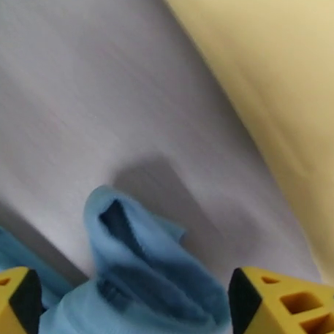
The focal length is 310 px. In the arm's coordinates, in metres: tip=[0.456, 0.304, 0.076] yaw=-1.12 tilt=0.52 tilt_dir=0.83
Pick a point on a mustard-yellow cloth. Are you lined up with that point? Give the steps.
Mustard-yellow cloth: at (302, 68)
Spot straight below the gripper: (165, 244)
Gap right in the image ≈ 0.055 m
Gap up in the image ≈ 0.073 m
Image right, in the arm's axes = (cos(yaw), sin(yaw)) = (cos(-1.12), sin(-1.12)) = (0.436, -0.900)
Image up, in the arm's axes = (-sin(yaw), cos(yaw)) = (0.900, 0.436)
Move = gap right × image right + gap up × image up = 0.055 × (0.436, -0.900) + 0.073 × (0.900, 0.436) = (0.090, -0.018) m
New position = tip + move = (0.456, 0.304) + (0.090, -0.018) = (0.546, 0.286) m
Distance to move = √(0.090² + (-0.018)²) = 0.092 m
Lined up (within 0.02 m)? 0.092 ≥ 0.02, so no
